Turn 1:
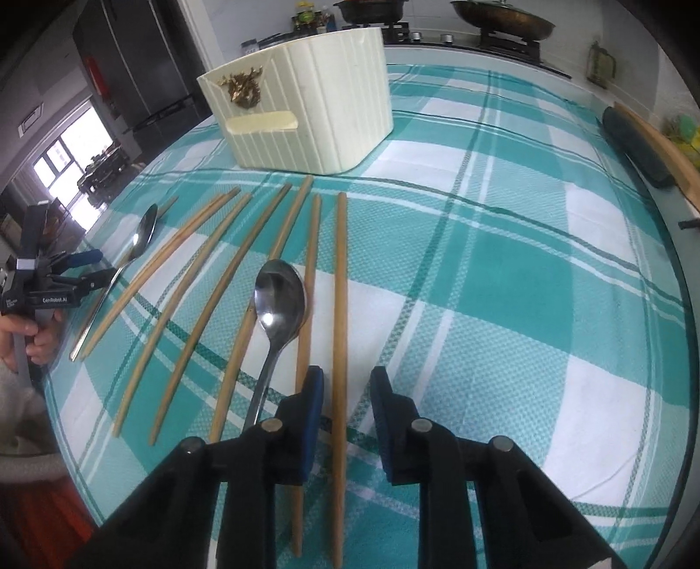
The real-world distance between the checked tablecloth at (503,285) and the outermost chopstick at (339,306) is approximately 97 mm.
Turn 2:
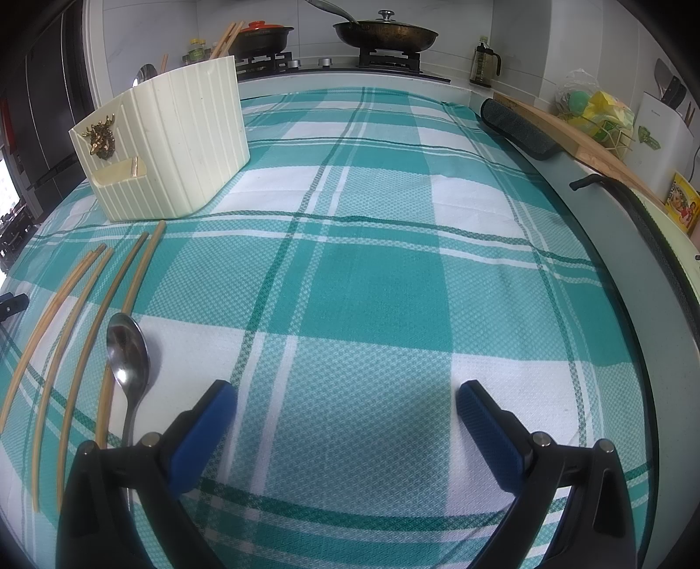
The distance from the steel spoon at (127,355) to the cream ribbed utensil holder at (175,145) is 150 mm.
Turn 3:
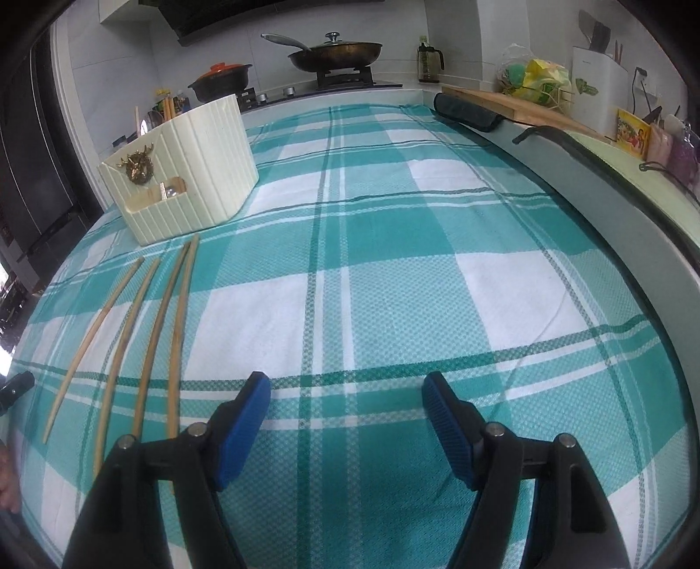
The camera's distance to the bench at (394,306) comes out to 152 mm.
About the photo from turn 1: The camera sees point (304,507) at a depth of 99 mm.
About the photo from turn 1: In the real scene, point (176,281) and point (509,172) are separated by 299 mm, point to point.
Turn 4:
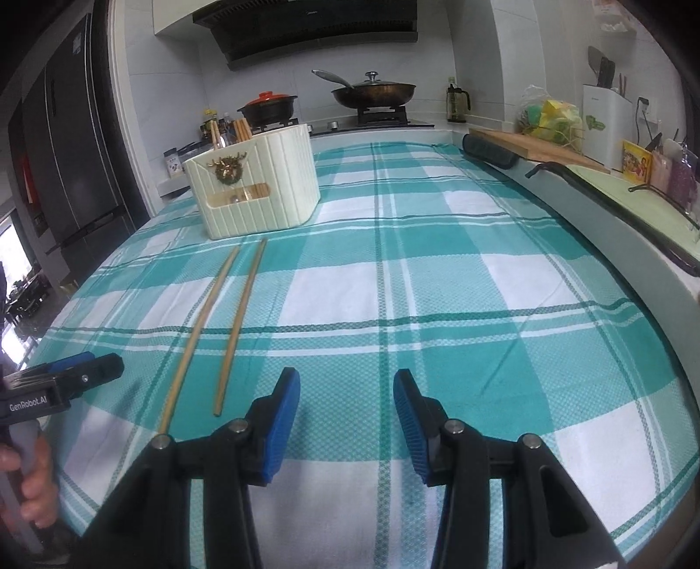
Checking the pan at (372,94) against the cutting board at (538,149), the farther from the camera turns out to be the pan.
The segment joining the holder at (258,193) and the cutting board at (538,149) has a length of 452 mm.
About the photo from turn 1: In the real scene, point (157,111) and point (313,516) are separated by 1458 mm, point to point.
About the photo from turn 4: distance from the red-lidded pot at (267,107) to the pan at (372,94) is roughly 394 mm
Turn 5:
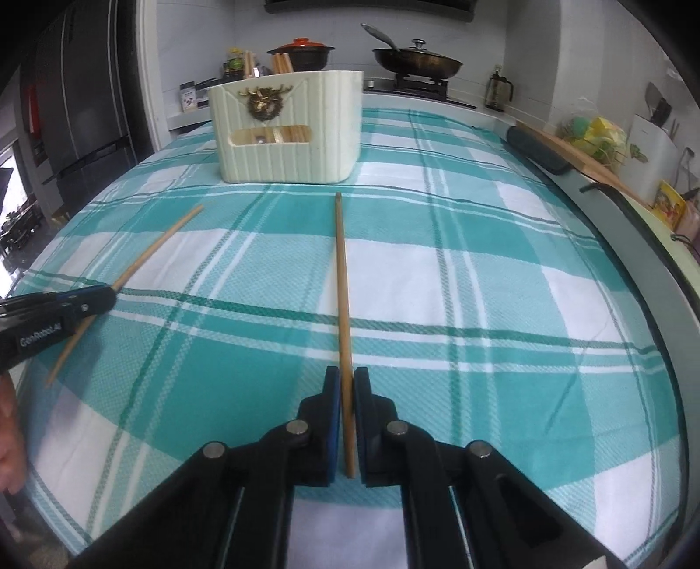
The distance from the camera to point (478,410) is 116 mm.
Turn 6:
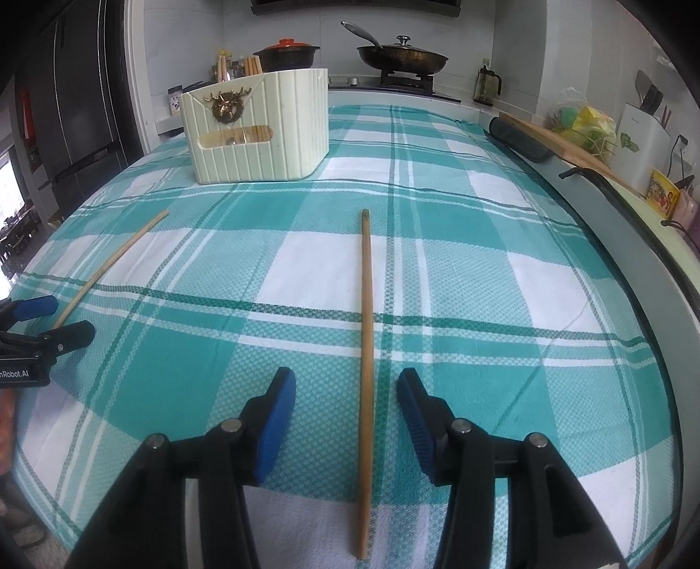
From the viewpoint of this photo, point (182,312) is 150 mm away.
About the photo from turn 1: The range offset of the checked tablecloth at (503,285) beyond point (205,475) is 77 mm.
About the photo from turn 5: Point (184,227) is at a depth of 218 mm.
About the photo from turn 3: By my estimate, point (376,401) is 119 mm from the camera.
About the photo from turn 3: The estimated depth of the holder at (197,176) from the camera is 204 mm.
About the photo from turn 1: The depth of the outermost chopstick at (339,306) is 149 mm.
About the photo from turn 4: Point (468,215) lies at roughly 301 mm from the camera.
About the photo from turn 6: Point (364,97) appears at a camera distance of 561 mm.
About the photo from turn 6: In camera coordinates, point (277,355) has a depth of 133 mm.
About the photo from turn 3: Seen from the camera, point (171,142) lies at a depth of 171 mm.
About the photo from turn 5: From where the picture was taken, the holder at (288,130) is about 225 mm away.
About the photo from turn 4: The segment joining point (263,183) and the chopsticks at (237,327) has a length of 186 mm.
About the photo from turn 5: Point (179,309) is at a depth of 153 mm.
